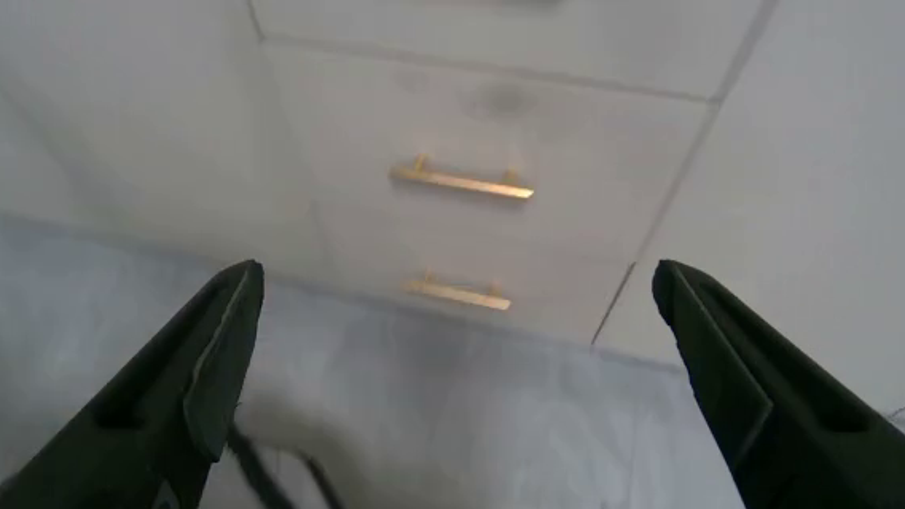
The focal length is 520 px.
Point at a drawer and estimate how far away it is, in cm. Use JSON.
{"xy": [593, 144], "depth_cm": 46.9}
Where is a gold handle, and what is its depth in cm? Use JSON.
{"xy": [505, 189], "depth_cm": 52.7}
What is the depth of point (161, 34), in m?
0.503
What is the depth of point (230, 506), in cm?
77.0
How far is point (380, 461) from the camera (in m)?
0.804
